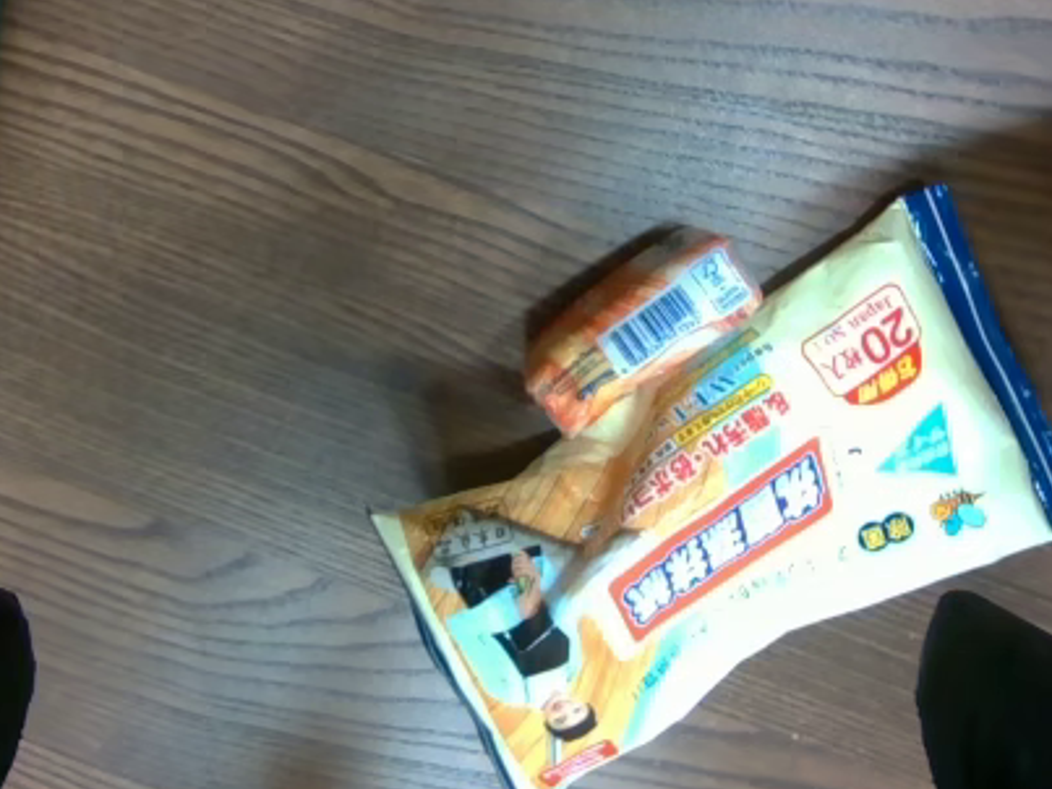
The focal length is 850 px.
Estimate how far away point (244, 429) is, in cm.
32.4
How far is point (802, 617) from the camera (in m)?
0.317
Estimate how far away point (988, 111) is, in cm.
28.4
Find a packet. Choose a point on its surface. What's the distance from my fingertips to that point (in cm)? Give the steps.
Where the fingertips would meet: at (452, 639), depth ~ 9.5 cm
Packet: at (831, 468), depth ~ 28.4 cm
Forward = object depth - fingertip depth = 28.4 - 9.5 = 18.9 cm
Right of the fingertips ~ 12.5 cm
Down from the fingertips ~ 1.0 cm
Straight-line distance = sqrt(forward**2 + right**2 + down**2) = sqrt(18.9**2 + 12.5**2 + 1.0**2) = 22.7 cm
